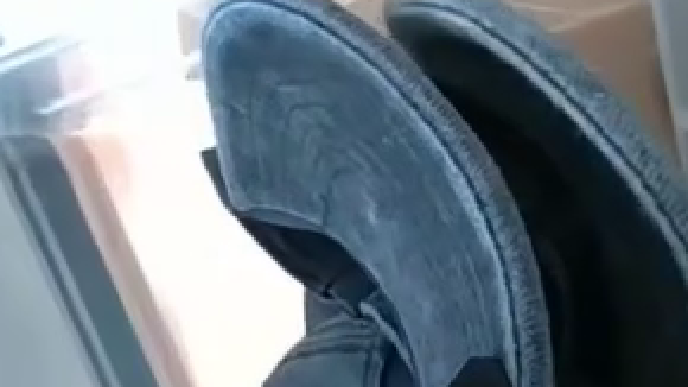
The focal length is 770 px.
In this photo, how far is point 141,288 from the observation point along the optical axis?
372 mm

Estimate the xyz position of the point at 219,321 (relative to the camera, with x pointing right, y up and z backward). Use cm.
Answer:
(-5.5, -5.8, -35.5)

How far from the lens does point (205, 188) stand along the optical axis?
0.341 m

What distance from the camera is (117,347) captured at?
36.5cm

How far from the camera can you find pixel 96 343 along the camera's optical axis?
358mm

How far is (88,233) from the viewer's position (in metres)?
0.370

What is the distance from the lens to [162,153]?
0.348 m

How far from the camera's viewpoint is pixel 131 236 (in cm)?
37.0

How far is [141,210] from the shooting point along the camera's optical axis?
36.3 centimetres
